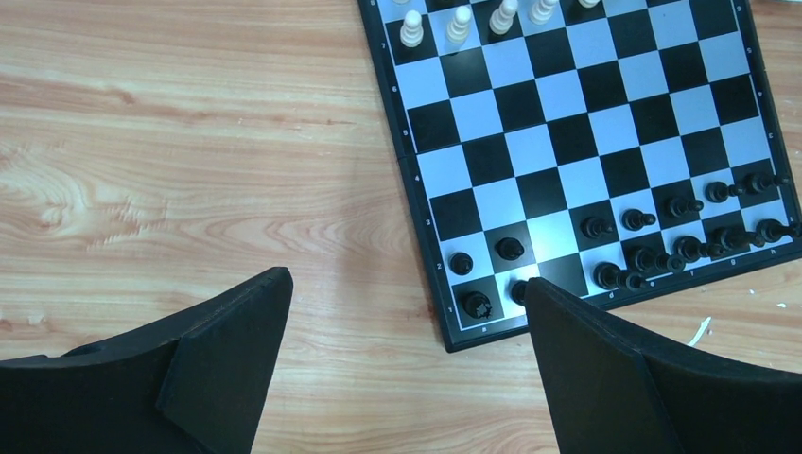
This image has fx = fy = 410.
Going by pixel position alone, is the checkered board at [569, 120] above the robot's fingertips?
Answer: Yes.
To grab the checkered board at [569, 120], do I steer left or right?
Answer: right
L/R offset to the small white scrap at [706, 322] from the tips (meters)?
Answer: right 0.229
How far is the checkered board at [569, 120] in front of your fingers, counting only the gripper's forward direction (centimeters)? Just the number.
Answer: 16.7
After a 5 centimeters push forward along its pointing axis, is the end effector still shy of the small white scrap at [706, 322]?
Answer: Yes.
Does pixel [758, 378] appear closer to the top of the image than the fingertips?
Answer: No.
